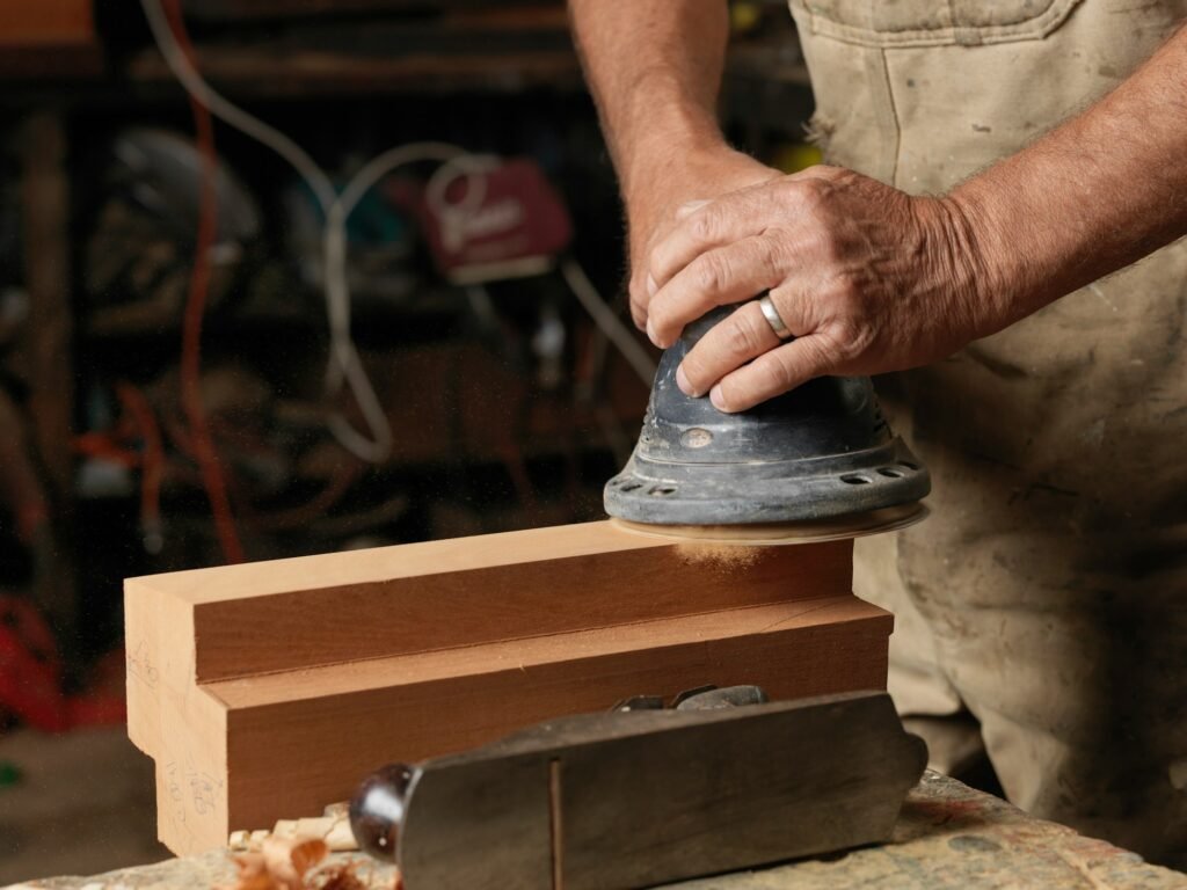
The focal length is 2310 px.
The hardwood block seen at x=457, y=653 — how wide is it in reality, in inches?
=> 3.7
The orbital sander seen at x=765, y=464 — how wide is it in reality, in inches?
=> 5.5
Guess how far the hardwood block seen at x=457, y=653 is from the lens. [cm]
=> 110.1
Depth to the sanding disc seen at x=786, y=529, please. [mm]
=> 1087
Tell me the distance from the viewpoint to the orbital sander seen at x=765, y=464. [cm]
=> 108.5
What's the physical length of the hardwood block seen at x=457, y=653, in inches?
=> 14.1
